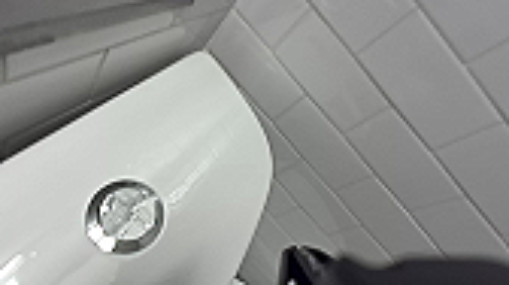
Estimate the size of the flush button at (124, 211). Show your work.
Real size ≈ 5.8 cm
Edge pixels: (124, 183), (124, 253)
Size in the image = 253 − 183 = 70 px
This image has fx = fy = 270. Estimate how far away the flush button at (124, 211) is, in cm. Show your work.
Depth = focal length × real size / size in the image = 270 × 5.8 / 70 = 22.4 cm
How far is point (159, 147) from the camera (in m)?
0.278
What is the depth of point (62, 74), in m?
0.223
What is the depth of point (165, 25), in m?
0.291
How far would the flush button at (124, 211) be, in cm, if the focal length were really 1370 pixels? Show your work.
Depth = focal length × real size / size in the image = 1370 × 5.8 / 70 = 113.5 cm
